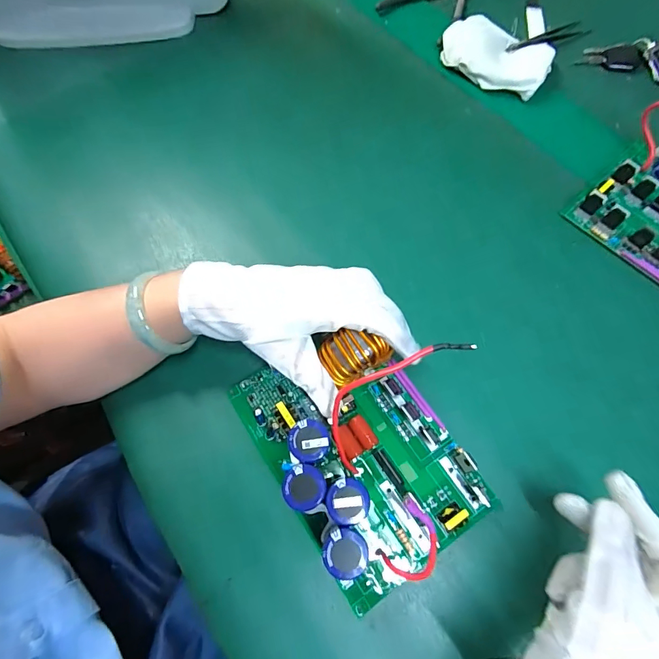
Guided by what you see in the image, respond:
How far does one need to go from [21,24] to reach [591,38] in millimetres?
721

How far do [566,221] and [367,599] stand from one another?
39.0cm

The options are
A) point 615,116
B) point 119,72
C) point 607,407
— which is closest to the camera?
point 607,407

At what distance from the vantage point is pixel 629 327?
36.5 centimetres

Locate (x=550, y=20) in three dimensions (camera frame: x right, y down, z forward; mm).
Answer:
(288, -404, 525)

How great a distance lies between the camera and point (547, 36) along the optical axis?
495 millimetres

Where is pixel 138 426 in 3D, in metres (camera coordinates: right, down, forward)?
(-0.164, 0.084, 0.339)

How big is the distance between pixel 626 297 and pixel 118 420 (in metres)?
0.47

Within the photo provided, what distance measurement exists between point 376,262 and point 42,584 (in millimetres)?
368

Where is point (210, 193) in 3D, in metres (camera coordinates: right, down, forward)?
(-0.147, -0.166, 0.488)

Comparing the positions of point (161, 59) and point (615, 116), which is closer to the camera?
point (615, 116)

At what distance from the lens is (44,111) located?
0.49m

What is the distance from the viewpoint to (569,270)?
384 mm

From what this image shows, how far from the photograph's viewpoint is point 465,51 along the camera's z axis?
0.47 m

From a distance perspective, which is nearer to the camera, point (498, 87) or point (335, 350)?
point (335, 350)

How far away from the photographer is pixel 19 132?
0.47m

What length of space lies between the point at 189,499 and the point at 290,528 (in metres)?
0.09

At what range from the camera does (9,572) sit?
0.839 ft

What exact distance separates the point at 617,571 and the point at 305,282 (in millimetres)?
264

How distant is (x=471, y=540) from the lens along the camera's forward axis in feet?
0.99

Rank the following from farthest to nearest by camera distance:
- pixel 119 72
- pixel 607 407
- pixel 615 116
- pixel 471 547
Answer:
pixel 119 72
pixel 615 116
pixel 607 407
pixel 471 547

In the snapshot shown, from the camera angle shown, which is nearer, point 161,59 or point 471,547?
point 471,547

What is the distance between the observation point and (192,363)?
0.36 metres
